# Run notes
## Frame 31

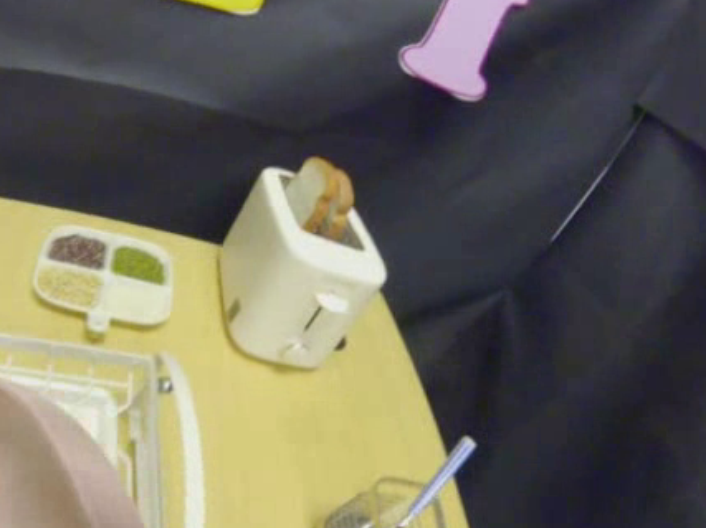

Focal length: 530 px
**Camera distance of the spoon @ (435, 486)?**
roughly 40.1 cm

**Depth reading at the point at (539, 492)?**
roughly 88.1 cm

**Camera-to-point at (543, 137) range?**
roughly 93.1 cm

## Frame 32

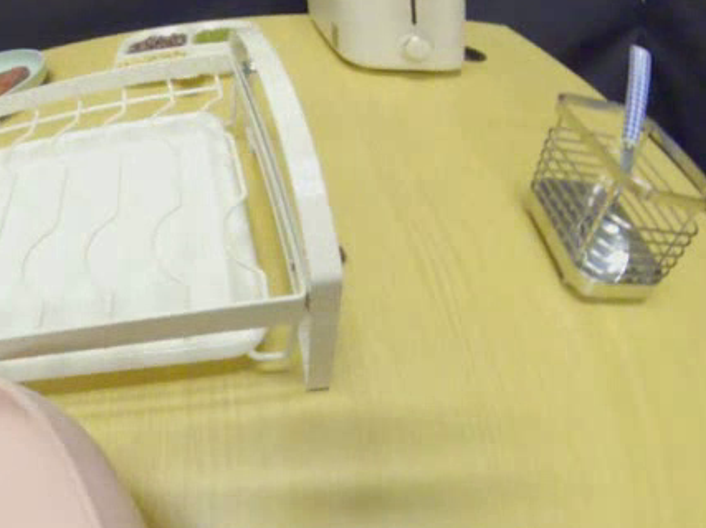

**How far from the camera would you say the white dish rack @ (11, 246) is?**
roughly 29.8 cm

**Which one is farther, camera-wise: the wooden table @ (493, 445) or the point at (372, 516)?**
the wooden table @ (493, 445)

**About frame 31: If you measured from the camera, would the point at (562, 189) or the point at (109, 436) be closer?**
the point at (109, 436)

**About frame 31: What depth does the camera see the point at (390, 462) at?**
roughly 57.6 cm

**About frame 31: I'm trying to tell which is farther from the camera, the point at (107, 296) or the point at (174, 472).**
the point at (107, 296)

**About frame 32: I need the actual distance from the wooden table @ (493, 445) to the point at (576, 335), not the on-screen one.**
roughly 10.4 cm

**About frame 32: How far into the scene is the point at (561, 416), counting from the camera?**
roughly 26.1 cm

